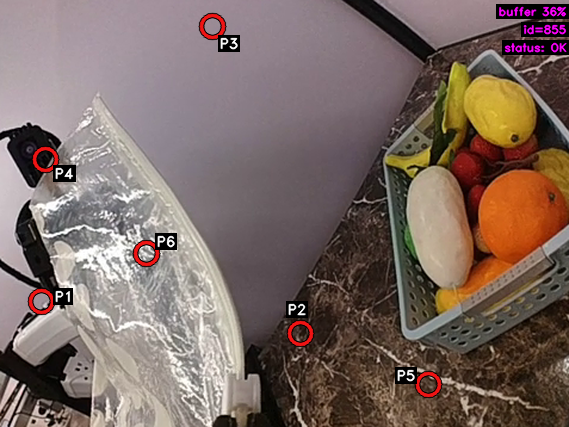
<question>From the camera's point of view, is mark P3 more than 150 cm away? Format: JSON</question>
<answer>{"value": false}</answer>
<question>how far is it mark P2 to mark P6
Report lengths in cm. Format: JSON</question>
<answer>{"value_cm": 53.7}</answer>
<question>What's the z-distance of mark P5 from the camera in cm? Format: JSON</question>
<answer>{"value_cm": 37.8}</answer>
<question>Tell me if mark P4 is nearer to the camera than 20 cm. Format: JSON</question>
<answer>{"value": false}</answer>
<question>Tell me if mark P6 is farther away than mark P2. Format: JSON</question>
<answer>{"value": false}</answer>
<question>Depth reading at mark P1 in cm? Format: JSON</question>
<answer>{"value_cm": 67.5}</answer>
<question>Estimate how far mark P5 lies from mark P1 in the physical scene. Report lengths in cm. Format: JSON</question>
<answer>{"value_cm": 68.4}</answer>
